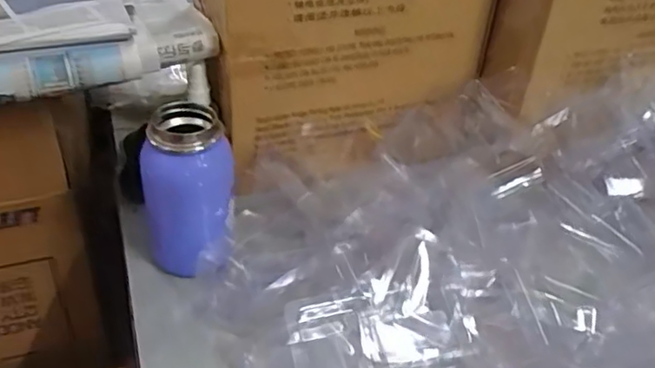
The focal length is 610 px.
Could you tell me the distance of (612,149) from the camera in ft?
1.949

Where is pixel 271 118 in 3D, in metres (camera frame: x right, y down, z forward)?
(-0.056, -0.065, 0.600)

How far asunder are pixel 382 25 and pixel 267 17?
0.401ft

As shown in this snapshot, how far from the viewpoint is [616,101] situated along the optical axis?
0.668 meters

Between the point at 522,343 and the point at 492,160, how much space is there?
197 mm

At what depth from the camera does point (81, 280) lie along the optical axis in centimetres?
71.4

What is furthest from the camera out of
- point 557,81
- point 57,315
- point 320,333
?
point 57,315

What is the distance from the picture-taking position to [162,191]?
50.0cm

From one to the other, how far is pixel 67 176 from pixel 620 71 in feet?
1.973

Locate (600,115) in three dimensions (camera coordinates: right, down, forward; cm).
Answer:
(30.2, -7.5, 66.9)

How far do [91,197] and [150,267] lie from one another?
156 millimetres

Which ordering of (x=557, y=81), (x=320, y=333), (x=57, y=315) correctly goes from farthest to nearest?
(x=57, y=315)
(x=557, y=81)
(x=320, y=333)

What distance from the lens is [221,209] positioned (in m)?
0.506

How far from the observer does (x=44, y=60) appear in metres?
0.493

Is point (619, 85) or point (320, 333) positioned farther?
point (619, 85)

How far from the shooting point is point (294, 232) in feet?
1.823

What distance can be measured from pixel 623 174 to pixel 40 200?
60.3cm

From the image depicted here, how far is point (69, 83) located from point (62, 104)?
0.511 feet

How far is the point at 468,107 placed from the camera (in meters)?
0.601

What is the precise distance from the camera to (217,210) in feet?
1.643

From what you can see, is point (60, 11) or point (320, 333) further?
point (60, 11)

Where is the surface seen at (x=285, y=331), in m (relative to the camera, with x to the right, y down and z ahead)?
(-0.033, 0.116, 0.475)

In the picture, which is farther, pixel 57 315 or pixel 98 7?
pixel 57 315
